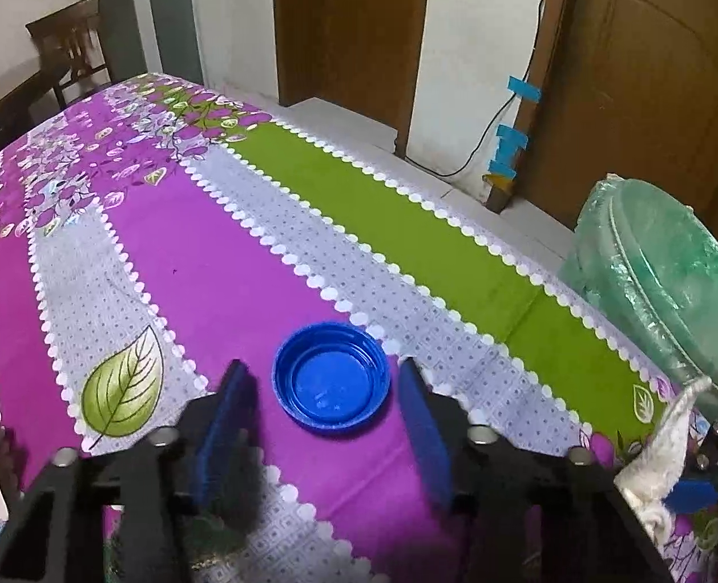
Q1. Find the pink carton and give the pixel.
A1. I don't see a pink carton.

Q2. Say the depth of the blue bottle cap.
A2. The blue bottle cap lies at roughly 4.7 inches from the camera.

